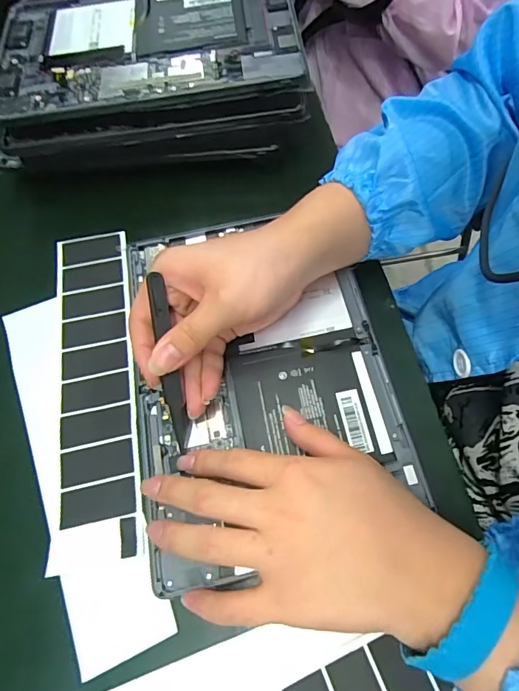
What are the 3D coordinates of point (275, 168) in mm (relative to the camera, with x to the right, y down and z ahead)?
(18, -171, 434)

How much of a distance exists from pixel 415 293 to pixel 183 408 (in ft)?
1.05

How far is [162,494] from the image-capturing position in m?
0.26

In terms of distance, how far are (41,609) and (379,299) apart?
305mm

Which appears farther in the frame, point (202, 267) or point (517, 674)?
point (202, 267)

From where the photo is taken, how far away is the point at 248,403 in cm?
30.3

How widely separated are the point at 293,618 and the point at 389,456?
10.8 centimetres

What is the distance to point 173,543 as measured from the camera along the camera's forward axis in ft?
0.79

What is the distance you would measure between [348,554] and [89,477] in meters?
0.19

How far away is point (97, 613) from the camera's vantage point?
0.28 m

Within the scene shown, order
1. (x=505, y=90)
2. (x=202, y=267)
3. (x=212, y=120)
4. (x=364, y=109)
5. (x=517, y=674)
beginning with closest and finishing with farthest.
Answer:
(x=517, y=674) → (x=202, y=267) → (x=505, y=90) → (x=212, y=120) → (x=364, y=109)

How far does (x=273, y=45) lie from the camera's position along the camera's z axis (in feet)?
1.24

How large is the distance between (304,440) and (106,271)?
23.7 cm

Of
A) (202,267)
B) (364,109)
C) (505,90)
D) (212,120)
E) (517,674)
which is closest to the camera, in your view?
(517,674)

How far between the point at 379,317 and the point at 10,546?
298 mm

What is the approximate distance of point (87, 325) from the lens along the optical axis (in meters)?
0.38

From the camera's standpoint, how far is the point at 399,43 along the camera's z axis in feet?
1.73

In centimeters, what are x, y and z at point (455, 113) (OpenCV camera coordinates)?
(13.5, -15.9, 29.5)

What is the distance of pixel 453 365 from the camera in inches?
12.00

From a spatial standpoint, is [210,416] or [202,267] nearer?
[202,267]

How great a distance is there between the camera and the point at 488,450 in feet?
1.07

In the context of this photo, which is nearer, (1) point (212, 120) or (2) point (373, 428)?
(2) point (373, 428)

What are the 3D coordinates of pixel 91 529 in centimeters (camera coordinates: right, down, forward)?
(-10.7, 12.0, 30.3)
